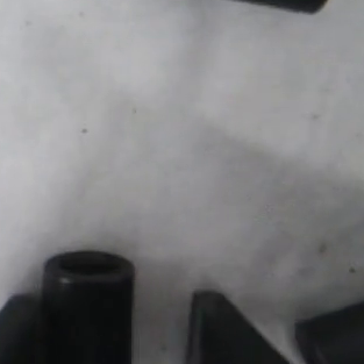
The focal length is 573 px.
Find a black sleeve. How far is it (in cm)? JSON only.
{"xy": [87, 351], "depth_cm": 10.4}
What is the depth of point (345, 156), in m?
0.116
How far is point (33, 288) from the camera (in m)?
0.122
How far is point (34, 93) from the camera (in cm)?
11.5
